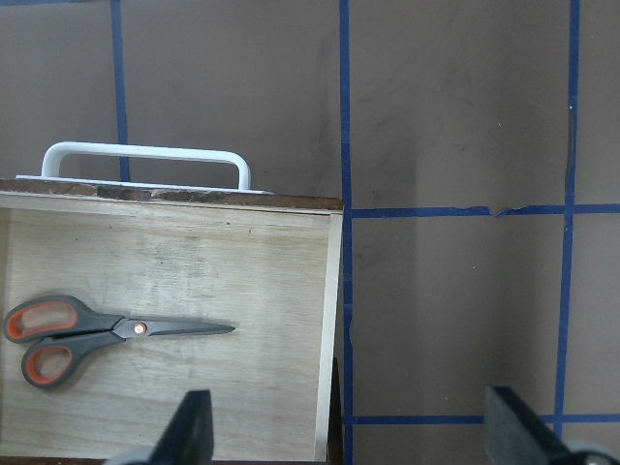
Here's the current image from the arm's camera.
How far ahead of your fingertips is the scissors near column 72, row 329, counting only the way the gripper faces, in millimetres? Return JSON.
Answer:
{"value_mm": 210}
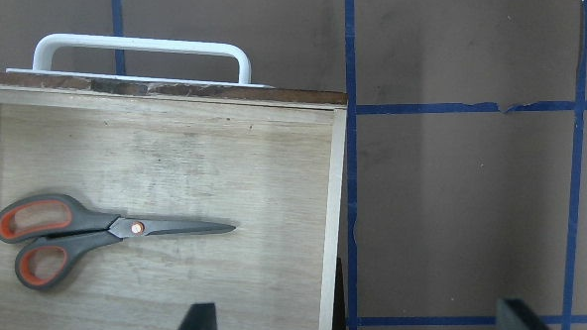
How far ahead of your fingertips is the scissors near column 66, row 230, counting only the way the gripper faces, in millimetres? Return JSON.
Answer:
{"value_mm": 208}
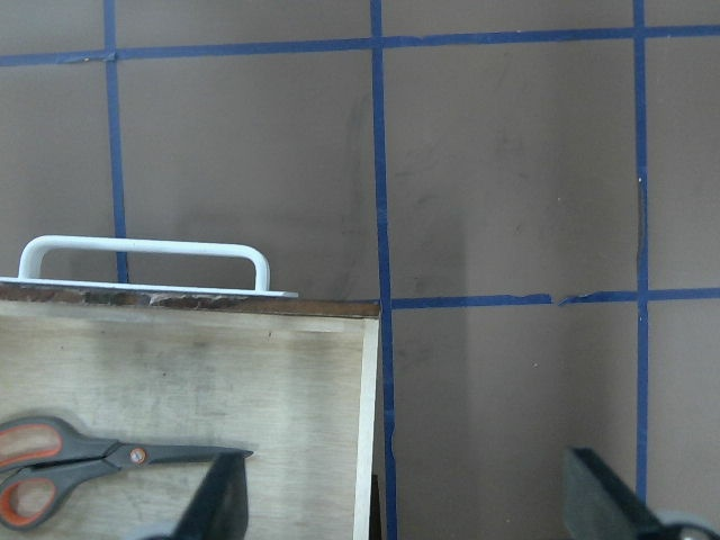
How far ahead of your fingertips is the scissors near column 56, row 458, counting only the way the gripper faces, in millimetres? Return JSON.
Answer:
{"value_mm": 191}
